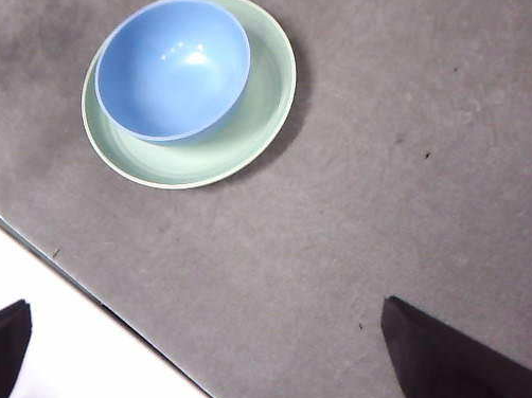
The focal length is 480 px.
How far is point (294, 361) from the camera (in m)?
0.363
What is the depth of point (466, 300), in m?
0.350
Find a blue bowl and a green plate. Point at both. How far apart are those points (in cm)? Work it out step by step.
Blue bowl: pixel (173, 69), depth ≈ 45.0 cm
Green plate: pixel (268, 83), depth ≈ 43.2 cm
Gap across the image ≈ 8.9 cm
Depth gap = 45.0 - 43.2 = 1.8 cm
Distance = sqrt(gap across the image^2 + depth gap^2) = sqrt(8.9^2 + 1.8^2) = 9.1 cm
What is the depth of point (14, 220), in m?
0.455
